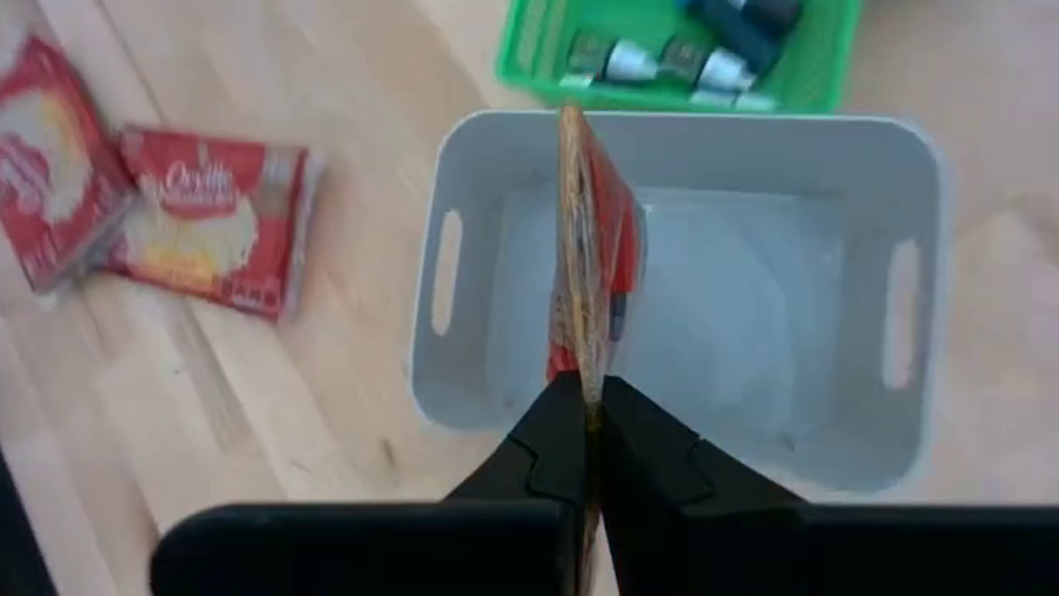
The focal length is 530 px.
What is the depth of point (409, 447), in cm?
31.1
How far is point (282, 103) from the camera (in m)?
0.35
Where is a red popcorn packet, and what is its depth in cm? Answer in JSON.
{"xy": [210, 240], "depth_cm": 33.1}
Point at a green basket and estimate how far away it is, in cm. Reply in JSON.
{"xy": [803, 81], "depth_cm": 25.6}
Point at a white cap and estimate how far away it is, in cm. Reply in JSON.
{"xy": [725, 75], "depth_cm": 26.7}
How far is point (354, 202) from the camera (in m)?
0.33
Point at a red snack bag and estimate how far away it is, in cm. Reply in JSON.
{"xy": [68, 196], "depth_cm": 36.8}
